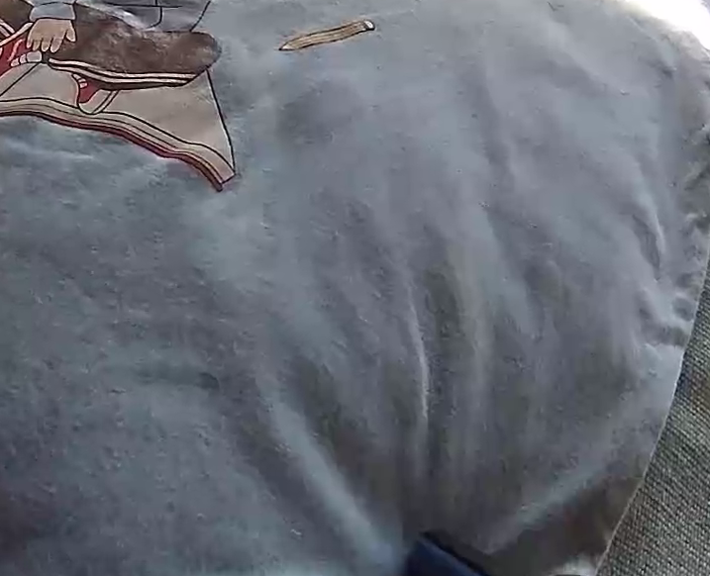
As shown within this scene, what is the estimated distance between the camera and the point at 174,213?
0.164 metres

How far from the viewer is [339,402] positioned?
0.494ft

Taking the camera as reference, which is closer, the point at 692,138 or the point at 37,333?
the point at 37,333

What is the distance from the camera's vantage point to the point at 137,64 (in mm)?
186

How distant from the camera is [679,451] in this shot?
0.552ft

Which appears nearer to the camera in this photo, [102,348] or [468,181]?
[102,348]

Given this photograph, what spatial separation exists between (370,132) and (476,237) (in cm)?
3.8

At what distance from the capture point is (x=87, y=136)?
0.560ft

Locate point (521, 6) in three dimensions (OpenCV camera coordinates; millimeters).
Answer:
(59, -93, 230)

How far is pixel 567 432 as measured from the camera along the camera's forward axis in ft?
0.524

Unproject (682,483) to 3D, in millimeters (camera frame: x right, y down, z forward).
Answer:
(83, 44, 165)

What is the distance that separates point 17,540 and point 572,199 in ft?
0.513

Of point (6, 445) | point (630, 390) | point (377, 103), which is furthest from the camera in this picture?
point (377, 103)

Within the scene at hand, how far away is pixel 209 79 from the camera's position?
18.7cm

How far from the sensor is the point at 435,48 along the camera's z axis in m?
0.209

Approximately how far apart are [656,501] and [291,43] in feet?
0.494

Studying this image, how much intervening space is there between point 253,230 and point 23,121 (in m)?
0.066

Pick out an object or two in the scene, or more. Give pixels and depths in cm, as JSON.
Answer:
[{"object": "shirt", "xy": [159, 331], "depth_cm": 14.9}]
